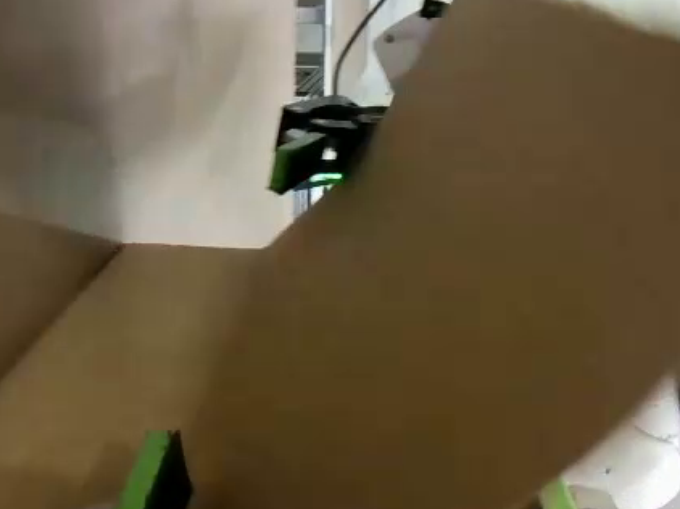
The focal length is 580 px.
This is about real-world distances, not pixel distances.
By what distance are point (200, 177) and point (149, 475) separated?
0.34 meters

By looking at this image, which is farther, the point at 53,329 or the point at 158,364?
the point at 53,329

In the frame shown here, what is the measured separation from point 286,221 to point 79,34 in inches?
20.52

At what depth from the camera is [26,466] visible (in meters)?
0.17

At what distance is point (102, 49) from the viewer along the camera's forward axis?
10.43 inches

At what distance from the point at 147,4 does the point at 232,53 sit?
0.555ft

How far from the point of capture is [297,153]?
0.861 ft

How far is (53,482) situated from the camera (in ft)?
0.53

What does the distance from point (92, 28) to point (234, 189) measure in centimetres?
27.2

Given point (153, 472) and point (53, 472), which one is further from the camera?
point (53, 472)

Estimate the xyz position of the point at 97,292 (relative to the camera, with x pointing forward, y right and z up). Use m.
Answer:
(0.274, -0.121, -0.019)

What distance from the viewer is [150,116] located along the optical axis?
33.3 cm

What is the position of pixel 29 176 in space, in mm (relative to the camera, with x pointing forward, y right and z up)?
(223, -132, 34)

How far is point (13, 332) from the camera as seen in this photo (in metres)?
0.22

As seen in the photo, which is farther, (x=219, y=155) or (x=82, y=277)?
(x=219, y=155)

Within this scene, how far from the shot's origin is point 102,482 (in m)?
0.16

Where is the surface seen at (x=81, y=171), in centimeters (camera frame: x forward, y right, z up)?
(26.5, -12.7, 4.1)

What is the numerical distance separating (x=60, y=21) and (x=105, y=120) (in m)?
0.07

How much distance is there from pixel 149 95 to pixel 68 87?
3.47 inches

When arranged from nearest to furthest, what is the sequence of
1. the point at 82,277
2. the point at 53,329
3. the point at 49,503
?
the point at 49,503, the point at 53,329, the point at 82,277

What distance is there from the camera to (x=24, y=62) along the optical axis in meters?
0.21

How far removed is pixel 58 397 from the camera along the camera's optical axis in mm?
201

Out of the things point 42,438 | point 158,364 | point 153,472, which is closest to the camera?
point 153,472
